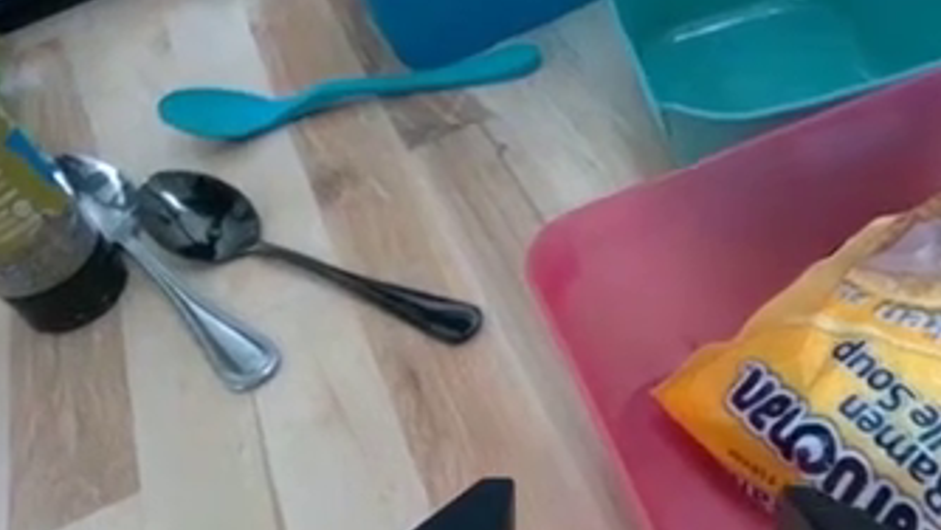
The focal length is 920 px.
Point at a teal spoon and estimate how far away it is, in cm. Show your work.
Position in the image: (229, 116)
Opposite edges: (165, 120), (534, 71)
Apparent size = sqrt((534 - 165)^2 + (120 - 71)^2) = 372 px
Actual size ≈ 17.0 cm
Depth = focal length * actual size / apparent size = 920 * 17.0 / 372 = 42.0 cm
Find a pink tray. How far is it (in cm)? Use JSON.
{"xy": [655, 266], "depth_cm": 25.7}
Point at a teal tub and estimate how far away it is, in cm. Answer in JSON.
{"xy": [793, 12], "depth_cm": 38.5}
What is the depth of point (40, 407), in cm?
33.9
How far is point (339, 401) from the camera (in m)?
0.308
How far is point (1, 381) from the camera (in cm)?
35.1
